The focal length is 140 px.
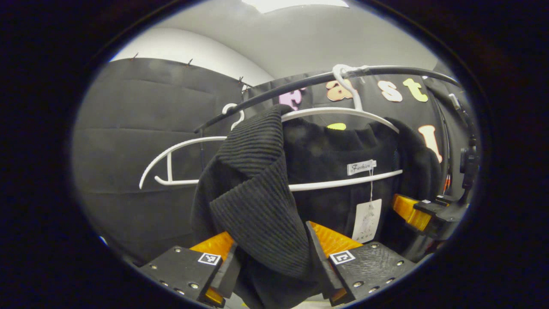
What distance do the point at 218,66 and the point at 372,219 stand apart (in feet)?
8.313

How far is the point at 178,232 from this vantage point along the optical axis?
0.588 meters

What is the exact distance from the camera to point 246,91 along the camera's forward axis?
1.346m

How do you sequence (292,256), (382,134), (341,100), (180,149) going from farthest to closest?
1. (341,100)
2. (180,149)
3. (382,134)
4. (292,256)

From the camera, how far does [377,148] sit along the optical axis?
158mm

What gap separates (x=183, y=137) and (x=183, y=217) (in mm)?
603

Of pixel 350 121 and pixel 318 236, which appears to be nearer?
pixel 318 236

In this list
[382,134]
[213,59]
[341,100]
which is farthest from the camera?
[213,59]

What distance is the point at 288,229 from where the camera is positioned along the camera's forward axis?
7.7cm

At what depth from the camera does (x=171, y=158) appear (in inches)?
26.77

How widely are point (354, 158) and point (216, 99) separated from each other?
123.1cm

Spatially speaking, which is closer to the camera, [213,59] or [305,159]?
[305,159]

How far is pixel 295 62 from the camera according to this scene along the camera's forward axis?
2273 mm

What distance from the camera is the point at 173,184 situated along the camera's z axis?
0.645ft

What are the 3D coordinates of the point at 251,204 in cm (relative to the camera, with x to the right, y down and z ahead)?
(-1.4, 3.3, 7.7)

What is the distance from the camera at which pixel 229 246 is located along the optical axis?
0.259 feet

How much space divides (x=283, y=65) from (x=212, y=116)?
2.535 metres

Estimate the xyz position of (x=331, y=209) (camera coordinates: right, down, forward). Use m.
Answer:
(0.071, 0.074, 0.148)

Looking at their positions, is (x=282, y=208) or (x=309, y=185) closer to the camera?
(x=282, y=208)

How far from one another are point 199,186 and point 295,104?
108.2 centimetres

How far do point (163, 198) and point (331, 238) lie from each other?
0.893 m

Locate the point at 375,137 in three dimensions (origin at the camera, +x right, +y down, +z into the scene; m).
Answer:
(0.152, -0.033, 0.163)

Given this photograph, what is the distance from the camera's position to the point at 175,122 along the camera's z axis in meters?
0.724
